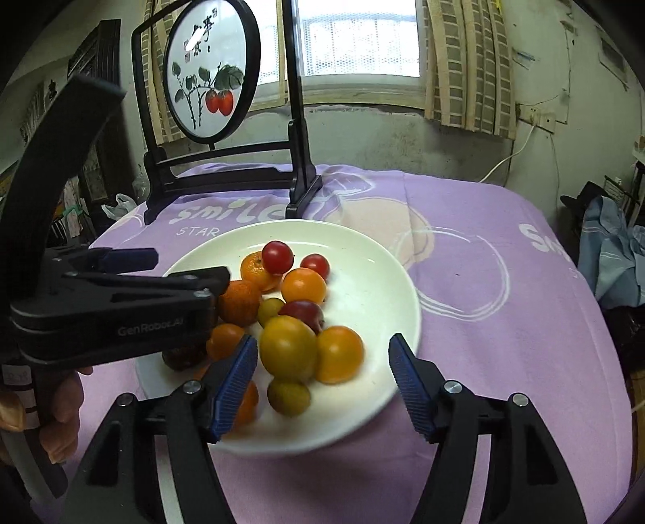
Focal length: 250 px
Operator: Depth estimate for the surface at (474,296), please. Measure in centimetres.
Robot: 22 cm
Operator: Depth estimate for the surface at (382,208), please. Measure in centimetres.
Robot: 34 cm
Operator: Depth estimate for the surface at (500,412), please. Measure in centimetres.
Robot: 6 cm
Operator: Depth estimate for the surface at (500,386), please. Measure in centimetres.
Robot: 15 cm
